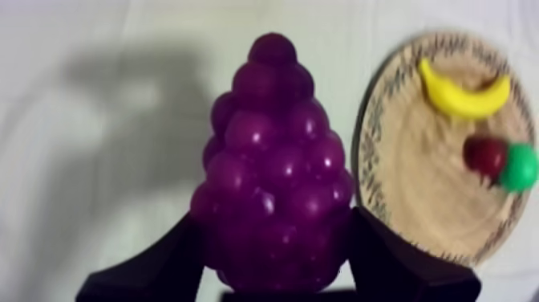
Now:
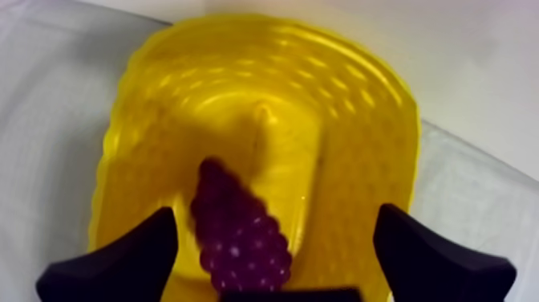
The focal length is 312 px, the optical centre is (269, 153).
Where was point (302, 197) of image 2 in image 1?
out of view
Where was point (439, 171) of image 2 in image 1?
out of view
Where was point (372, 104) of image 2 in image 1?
out of view
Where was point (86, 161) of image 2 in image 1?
out of view
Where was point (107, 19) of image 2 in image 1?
out of view
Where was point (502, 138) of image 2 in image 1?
out of view
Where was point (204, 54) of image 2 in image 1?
out of view
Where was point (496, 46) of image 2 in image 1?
out of view
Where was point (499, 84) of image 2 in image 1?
out of view
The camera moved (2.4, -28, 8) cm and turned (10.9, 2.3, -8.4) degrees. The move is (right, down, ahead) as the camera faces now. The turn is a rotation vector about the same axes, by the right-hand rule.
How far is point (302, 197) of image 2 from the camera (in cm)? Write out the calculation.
Match in image 1: out of view, so can't triangulate
Estimated depth ≈ 28.3 cm
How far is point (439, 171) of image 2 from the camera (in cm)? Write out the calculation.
Match in image 1: out of view, so can't triangulate
Estimated depth ≈ 31.2 cm
